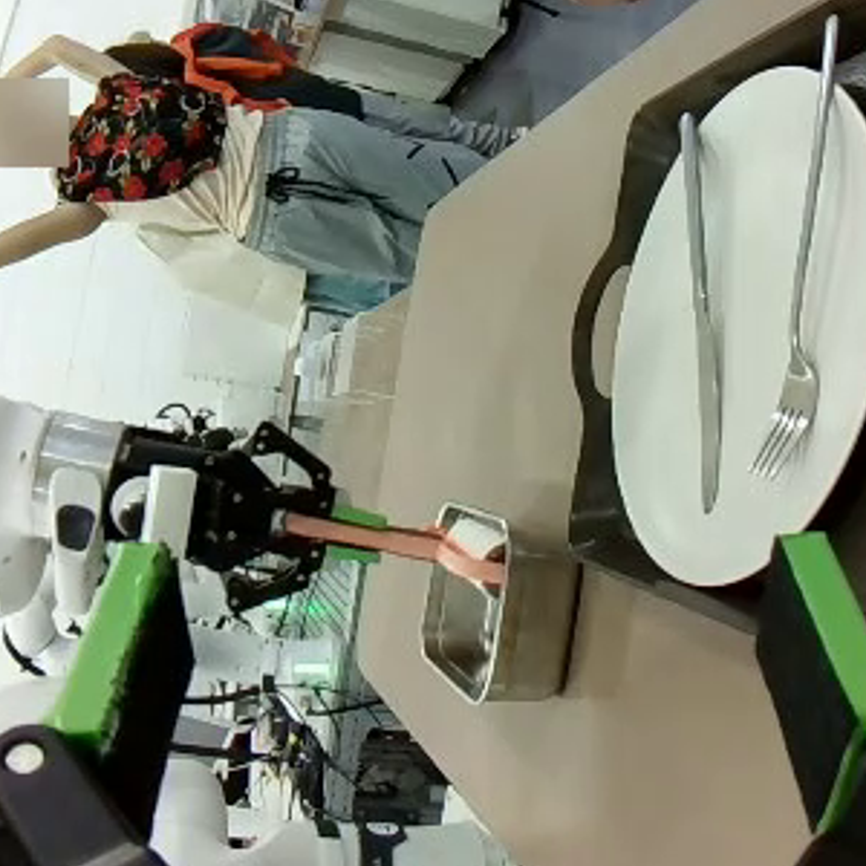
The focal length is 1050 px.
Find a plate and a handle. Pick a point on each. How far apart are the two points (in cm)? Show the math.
Plate: at (760, 134), depth: about 52.1 cm
Handle: at (829, 41), depth: about 44.2 cm
Gap in the image plane: about 3.4 cm
Depth gap = 52.1 - 44.2 = 7.9 cm
Straight-line distance = sqrt(gap in the image plane^2 + depth gap^2) = sqrt(3.4^2 + 7.9^2) = 8.6 cm
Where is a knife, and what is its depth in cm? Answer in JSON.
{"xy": [688, 128], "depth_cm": 57.7}
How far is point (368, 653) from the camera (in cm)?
119.7
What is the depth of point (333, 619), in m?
2.32
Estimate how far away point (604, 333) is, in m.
0.66
